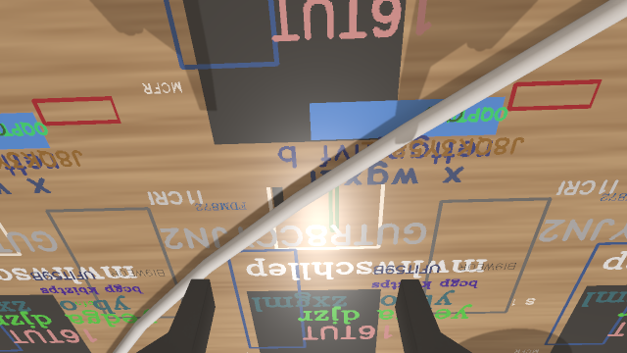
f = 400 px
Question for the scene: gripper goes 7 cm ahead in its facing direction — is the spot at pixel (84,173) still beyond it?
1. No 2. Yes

1.

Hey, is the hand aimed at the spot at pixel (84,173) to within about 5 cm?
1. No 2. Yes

1.

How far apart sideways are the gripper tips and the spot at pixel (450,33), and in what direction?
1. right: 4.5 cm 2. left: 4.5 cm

1.

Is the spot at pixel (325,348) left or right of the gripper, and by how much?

right: 1.0 cm

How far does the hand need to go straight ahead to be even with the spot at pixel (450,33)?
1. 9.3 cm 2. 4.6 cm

2.

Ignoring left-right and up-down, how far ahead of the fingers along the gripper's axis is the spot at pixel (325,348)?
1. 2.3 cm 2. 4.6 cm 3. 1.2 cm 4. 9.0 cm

2.

